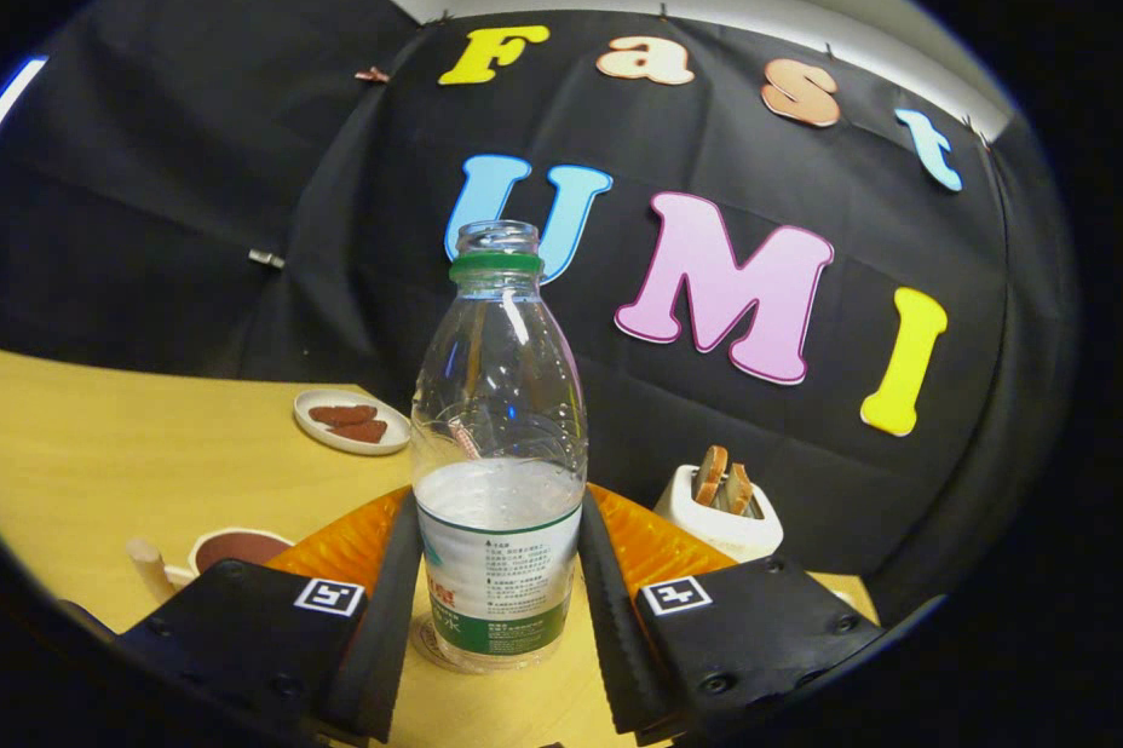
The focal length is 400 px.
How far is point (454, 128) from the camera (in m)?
0.893
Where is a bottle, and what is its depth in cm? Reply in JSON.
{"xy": [496, 443], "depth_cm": 10.5}
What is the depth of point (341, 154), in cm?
105.2
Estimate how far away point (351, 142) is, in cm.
105.2
